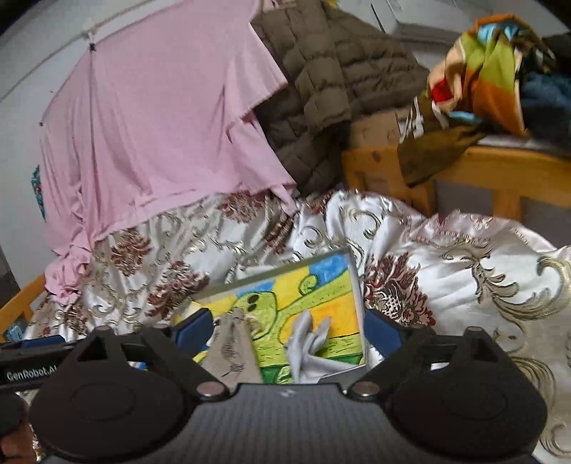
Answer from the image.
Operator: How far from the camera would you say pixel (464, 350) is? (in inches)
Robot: 2.7
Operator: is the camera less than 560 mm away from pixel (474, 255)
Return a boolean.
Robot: True
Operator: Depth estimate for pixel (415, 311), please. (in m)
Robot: 0.269
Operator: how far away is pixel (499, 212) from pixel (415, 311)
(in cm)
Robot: 18.6
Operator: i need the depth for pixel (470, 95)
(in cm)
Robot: 25.9
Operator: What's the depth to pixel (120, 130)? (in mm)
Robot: 842
